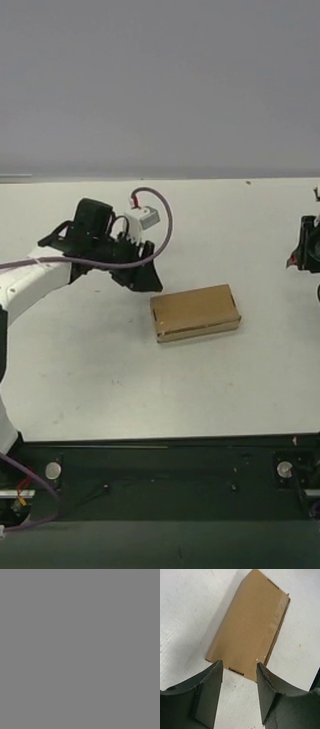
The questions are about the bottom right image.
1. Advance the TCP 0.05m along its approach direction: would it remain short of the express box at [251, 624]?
yes
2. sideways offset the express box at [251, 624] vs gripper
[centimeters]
1.6 right
